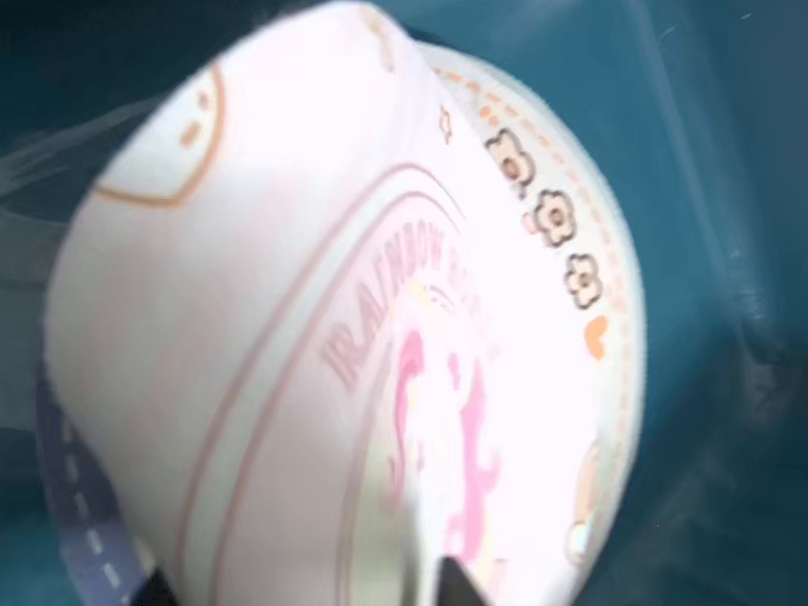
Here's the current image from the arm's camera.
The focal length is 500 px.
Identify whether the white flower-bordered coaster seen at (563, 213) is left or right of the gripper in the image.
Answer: Right
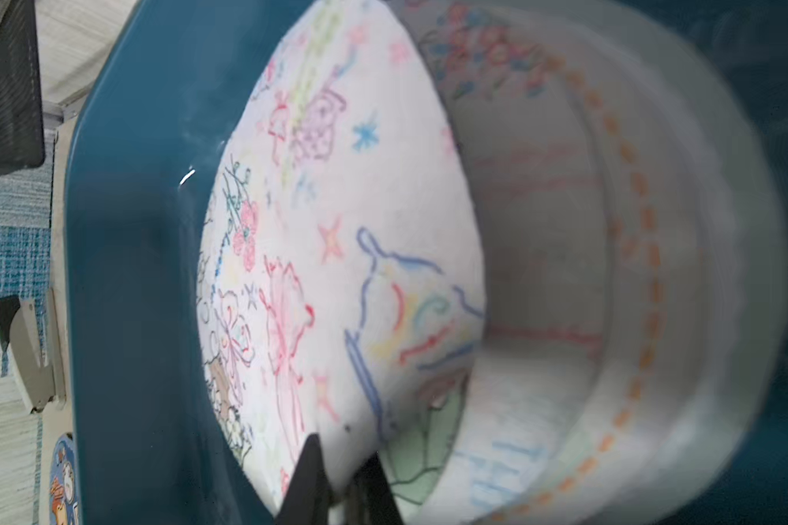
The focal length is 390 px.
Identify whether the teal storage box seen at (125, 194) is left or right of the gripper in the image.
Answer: Left
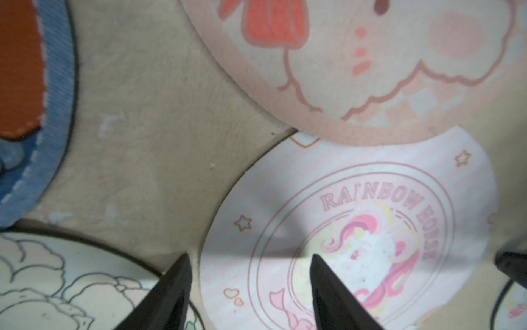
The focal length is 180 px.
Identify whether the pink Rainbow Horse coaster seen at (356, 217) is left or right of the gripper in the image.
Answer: Right
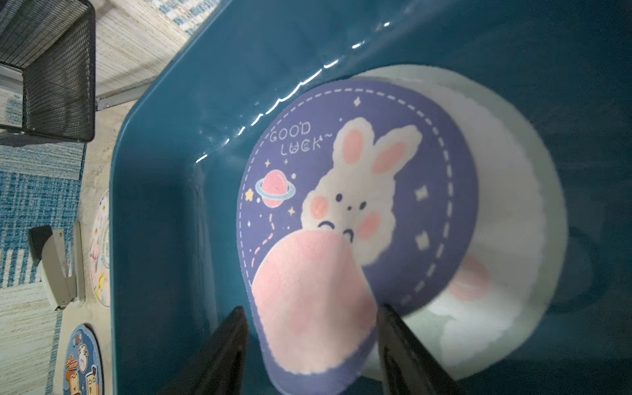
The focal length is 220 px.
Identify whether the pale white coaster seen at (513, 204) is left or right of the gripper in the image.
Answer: Right
